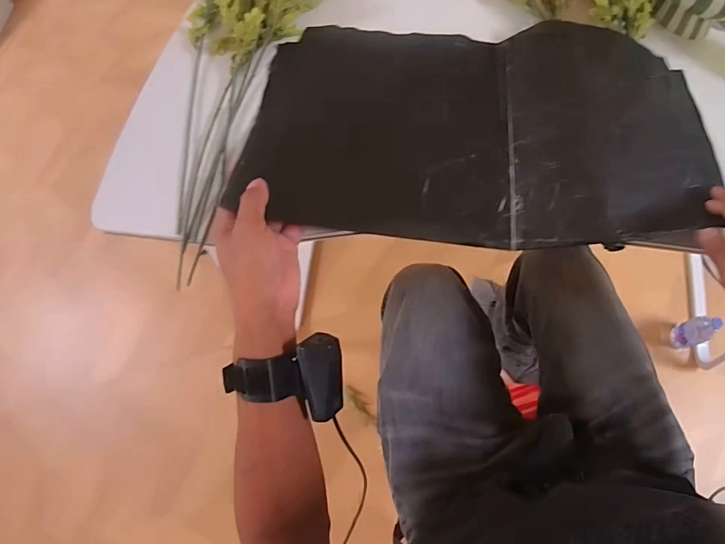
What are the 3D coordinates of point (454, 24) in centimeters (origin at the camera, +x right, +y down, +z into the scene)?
(9.7, -29.6, 48.5)

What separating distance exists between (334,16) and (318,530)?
0.563 metres

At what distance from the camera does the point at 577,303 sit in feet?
1.551

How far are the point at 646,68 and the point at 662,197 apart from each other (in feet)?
0.600

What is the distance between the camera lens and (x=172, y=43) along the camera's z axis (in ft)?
1.736

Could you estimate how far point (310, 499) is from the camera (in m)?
0.363

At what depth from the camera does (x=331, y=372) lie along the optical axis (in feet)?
1.167

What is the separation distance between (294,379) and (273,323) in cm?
4.9

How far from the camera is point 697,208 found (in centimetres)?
35.9

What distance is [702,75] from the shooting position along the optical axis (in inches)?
17.14

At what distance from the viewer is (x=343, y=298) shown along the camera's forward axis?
3.822 ft

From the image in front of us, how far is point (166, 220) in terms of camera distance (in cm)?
44.5

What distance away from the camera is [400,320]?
0.537 metres

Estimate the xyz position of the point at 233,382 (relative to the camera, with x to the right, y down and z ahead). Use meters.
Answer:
(-0.108, 0.088, 0.358)

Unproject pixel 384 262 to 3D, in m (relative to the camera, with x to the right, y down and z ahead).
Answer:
(0.057, -0.025, 1.199)

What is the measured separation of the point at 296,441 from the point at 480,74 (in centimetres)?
40.9
